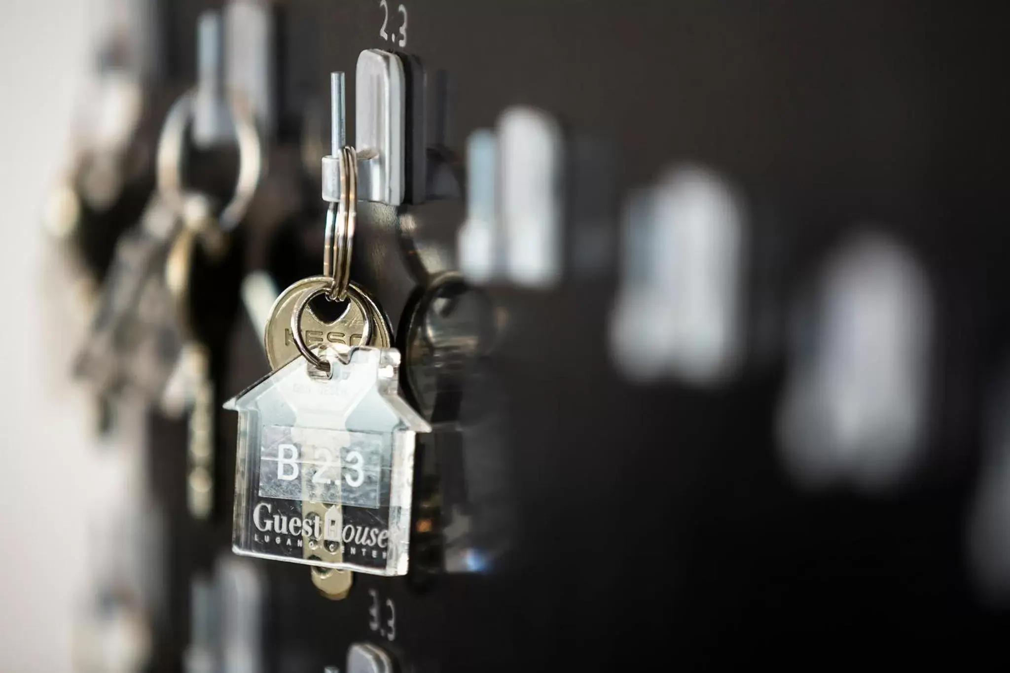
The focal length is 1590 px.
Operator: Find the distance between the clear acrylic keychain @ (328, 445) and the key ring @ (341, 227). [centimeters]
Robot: 3.8 cm.
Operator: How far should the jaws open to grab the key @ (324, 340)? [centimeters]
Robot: 2.1 cm.
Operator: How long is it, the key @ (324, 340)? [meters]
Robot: 0.057 m.
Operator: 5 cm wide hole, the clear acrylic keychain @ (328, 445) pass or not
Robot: Yes.
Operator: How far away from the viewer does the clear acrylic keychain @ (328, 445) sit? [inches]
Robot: 10.8 in.
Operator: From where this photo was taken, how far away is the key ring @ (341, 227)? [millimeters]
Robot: 275 mm.
